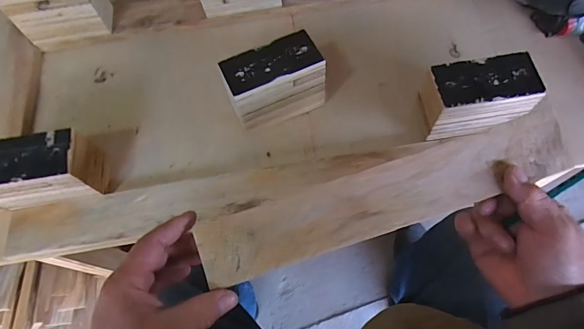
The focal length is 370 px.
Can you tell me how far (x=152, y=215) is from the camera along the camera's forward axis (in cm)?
44.4

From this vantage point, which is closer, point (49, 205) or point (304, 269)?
point (49, 205)

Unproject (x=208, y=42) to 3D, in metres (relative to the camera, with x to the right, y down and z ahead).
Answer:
(-0.126, -0.184, 0.561)

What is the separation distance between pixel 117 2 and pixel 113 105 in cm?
19.1

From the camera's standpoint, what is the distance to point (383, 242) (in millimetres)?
1011

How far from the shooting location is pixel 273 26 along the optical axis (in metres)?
0.567

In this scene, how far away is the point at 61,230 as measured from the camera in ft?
1.464

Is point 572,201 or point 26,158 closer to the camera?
point 26,158

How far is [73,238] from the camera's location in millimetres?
445

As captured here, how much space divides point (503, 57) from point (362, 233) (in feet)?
0.910

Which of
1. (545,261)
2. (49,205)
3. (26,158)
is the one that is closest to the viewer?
(545,261)

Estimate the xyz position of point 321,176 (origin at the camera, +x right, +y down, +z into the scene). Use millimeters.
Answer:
(36, 14, 453)

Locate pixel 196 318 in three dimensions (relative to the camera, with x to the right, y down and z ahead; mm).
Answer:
(-75, 121, 292)

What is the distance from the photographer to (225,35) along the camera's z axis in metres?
0.563

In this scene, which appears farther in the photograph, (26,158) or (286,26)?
(286,26)

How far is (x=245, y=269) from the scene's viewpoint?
12.78 inches

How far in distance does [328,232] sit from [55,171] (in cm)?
30.1

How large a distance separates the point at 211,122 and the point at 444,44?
0.358m

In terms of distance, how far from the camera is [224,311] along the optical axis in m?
0.305

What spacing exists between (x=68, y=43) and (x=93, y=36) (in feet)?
0.135

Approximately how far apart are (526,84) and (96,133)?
538 millimetres

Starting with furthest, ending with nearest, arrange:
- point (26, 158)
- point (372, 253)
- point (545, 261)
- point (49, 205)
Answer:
point (372, 253), point (49, 205), point (26, 158), point (545, 261)

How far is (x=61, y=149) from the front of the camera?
1.336 ft
